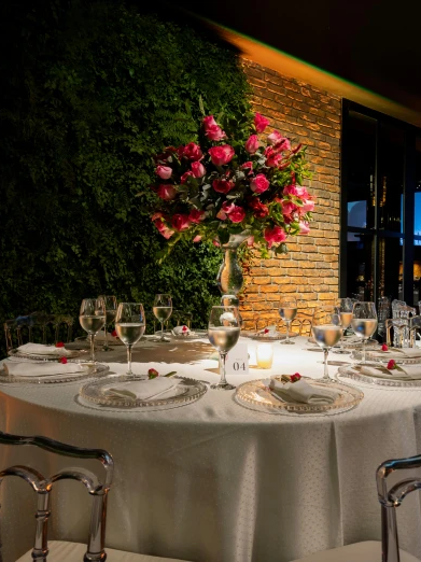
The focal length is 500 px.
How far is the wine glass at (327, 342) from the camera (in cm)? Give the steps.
Edge pixels: (318, 323), (331, 379)
Physical span ≈ 16.3 cm
Span in the image = √((331 − 318)² + (379 − 323)²) = 57 px
Depth = focal length × physical span ÷ span in the image = 500 × 16.3 ÷ 57 = 143.0 cm
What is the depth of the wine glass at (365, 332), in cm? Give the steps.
Edge pixels: (364, 301), (364, 361)
Physical span ≈ 19.2 cm
Span in the image = 361 − 301 = 60 px
Depth = focal length × physical span ÷ span in the image = 500 × 19.2 ÷ 60 = 160.0 cm
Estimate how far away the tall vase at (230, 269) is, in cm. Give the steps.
Edge pixels: (234, 235), (227, 305)
Physical span ≈ 31.7 cm
Span in the image = √((234 − 227)² + (305 − 235)²) = 70 px
Depth = focal length × physical span ÷ span in the image = 500 × 31.7 ÷ 70 = 226.4 cm
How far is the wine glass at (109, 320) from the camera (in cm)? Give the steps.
Edge pixels: (104, 295), (109, 350)
Physical span ≈ 20.4 cm
Span in the image = √((109 − 104)² + (350 − 295)²) = 55 px
Depth = focal length × physical span ÷ span in the image = 500 × 20.4 ÷ 55 = 185.5 cm
